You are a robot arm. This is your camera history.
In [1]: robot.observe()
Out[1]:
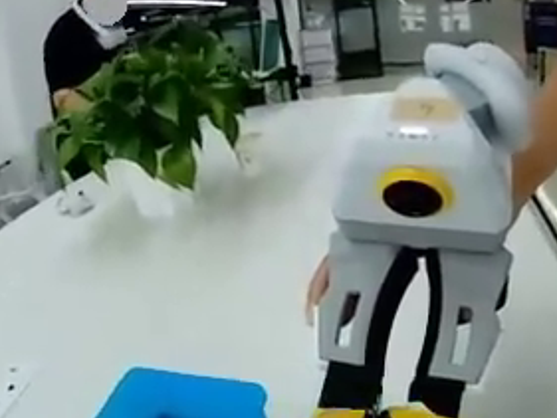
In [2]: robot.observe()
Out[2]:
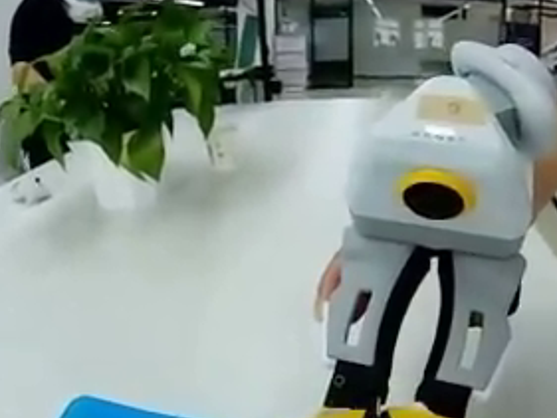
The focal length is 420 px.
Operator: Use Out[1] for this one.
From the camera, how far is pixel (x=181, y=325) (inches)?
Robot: 17.1 inches
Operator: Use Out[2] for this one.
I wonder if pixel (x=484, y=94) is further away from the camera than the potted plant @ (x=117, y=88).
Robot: no
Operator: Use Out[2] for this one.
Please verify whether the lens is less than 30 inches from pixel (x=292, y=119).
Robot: no
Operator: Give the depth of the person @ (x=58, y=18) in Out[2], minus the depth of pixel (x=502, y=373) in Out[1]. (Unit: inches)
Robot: 34.4 inches
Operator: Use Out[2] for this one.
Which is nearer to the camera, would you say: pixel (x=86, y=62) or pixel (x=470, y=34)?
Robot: pixel (x=86, y=62)
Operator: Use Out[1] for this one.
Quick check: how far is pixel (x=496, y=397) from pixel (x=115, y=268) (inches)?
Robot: 21.0 inches
